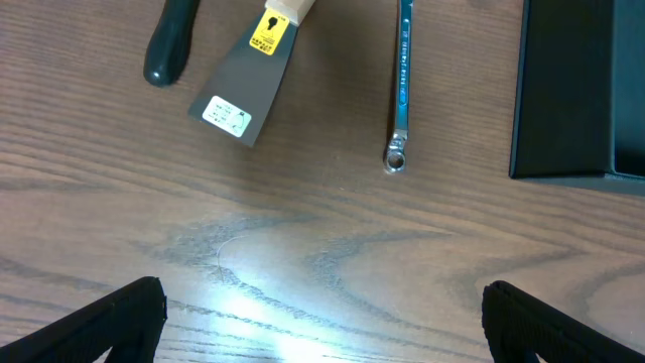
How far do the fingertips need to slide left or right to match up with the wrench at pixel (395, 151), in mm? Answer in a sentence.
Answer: To line the gripper up with the wrench at pixel (395, 151), it needs to move 51mm to the right.
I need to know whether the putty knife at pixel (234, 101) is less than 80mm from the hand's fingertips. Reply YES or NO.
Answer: NO
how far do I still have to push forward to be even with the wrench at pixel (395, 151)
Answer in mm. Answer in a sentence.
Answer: Along where the gripper points, the separation between its tips and the wrench at pixel (395, 151) is 153mm.
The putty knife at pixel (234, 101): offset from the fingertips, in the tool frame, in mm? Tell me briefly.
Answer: Go 63mm to the left, 22mm up and 158mm forward.
